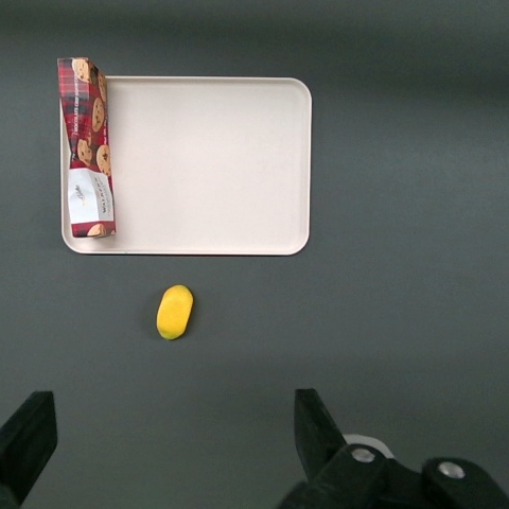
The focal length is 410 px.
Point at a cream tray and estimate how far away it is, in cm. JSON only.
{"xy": [209, 163], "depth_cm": 62.5}
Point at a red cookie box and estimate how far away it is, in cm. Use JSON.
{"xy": [89, 147], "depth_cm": 56.6}
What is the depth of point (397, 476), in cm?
10.1
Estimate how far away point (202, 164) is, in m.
0.62
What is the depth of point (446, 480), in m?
0.09
